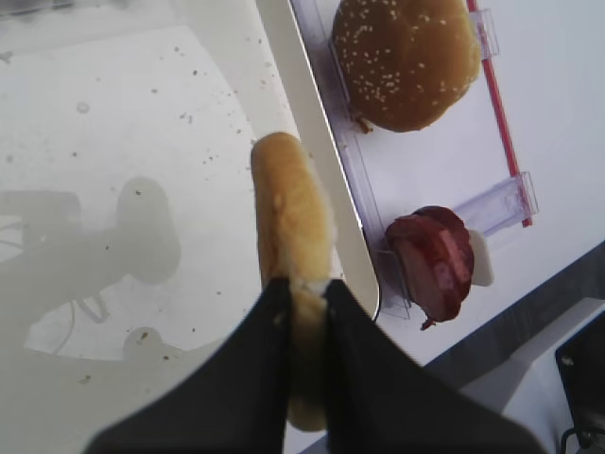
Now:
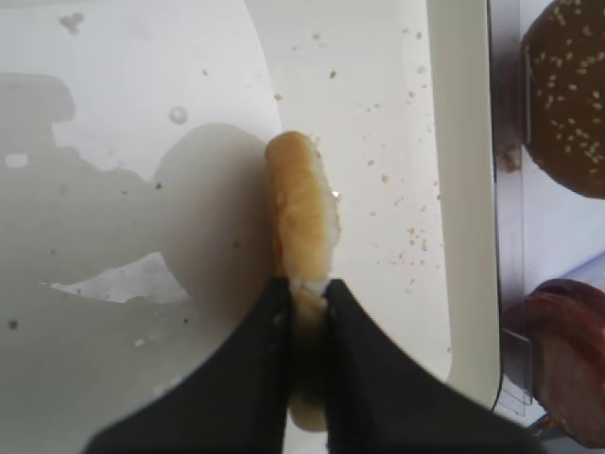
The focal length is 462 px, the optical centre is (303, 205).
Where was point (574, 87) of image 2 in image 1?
[355, 53]
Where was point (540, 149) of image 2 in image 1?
[357, 104]
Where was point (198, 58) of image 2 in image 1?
[91, 70]
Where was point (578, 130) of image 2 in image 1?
[366, 82]
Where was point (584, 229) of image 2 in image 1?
[454, 175]
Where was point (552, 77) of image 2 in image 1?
[344, 50]
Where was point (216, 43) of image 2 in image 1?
[102, 60]
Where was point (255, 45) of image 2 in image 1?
[132, 59]
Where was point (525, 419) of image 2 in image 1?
[411, 322]
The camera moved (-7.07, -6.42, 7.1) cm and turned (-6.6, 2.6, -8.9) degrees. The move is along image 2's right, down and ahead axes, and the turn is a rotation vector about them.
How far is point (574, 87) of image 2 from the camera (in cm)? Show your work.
In image 1: (355, 53)
Lens distortion: small
Without the rotation = (355, 53) rotated by (6.6, -2.6, 8.9) degrees = (364, 1)
Shift in x = 364 - 574 = -210 px
Pixels from centre = 364 - 303 = 61 px
Depth = (focal length * move right - pixels from centre * move ahead) / shift = (462 * (-7.07) - 61 * 7.1) / (-210) = (-3266.34 - 433.1) / (-210) = -3699.44 / (-210) = 17.6 cm
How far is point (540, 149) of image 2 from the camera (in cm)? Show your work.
In image 1: (357, 104)
Lens distortion: small
Without the rotation = (357, 104) rotated by (6.6, -2.6, 8.9) degrees = (357, 56)
Shift in x = 357 - 540 = -183 px
Pixels from centre = 357 - 303 = 54 px
Depth = (focal length * move right - pixels from centre * move ahead) / shift = (462 * (-7.07) - 54 * 7.1) / (-183) = (-3266.34 - 383.4) / (-183) = -3649.74 / (-183) = 19.9 cm
